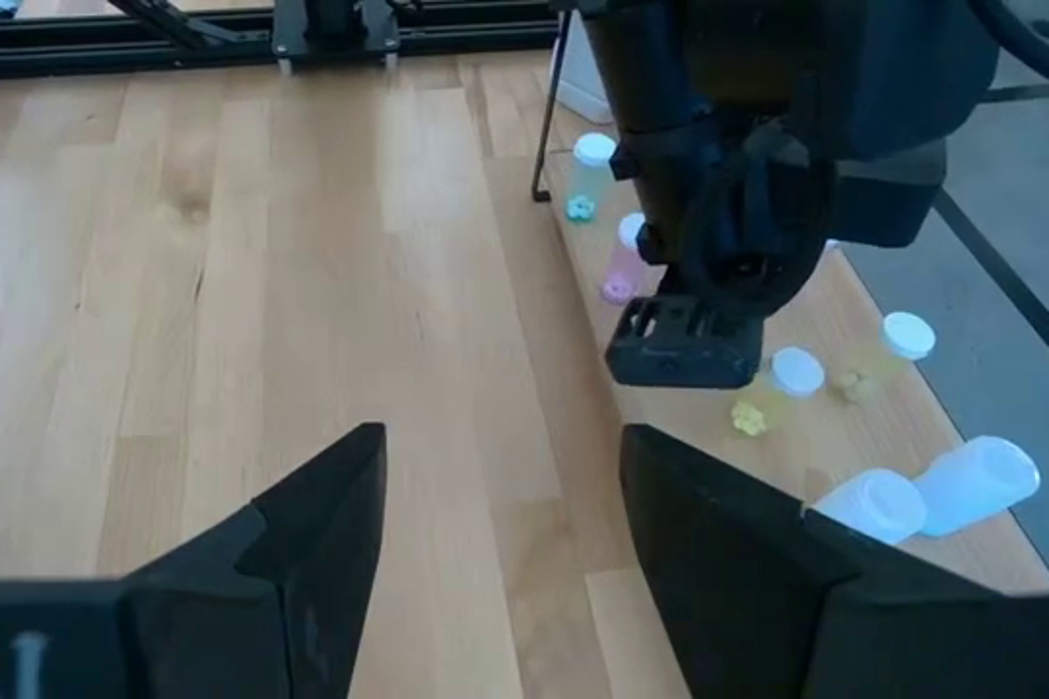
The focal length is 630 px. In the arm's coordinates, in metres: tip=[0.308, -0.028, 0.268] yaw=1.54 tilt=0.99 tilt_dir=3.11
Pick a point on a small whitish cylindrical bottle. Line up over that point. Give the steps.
Small whitish cylindrical bottle: pixel (785, 385)
Where the gripper would land: (455, 684)
Offset right in the picture: about 0.167 m
Offset up in the picture: about 0.123 m
Picture right, in the arm's axes = (cos(yaw), sin(yaw)) = (cos(1.54), sin(1.54)) = (0.031, 1.000)
Picture up, in the arm's axes = (-sin(yaw), cos(yaw)) = (-1.000, 0.031)
Move = offset right * picture right + offset up * picture up = 0.167 * (0.031, 1.000) + 0.123 * (-1.000, 0.031) = (-0.118, 0.171) m
Target = tip + move = (0.308, -0.028) + (-0.118, 0.171) = (0.190, 0.143) m
Distance to move = sqrt((-0.118)^2 + 0.171^2) = 0.208 m
Already lined up (within 0.02 m)? 0.208 >= 0.02, so no
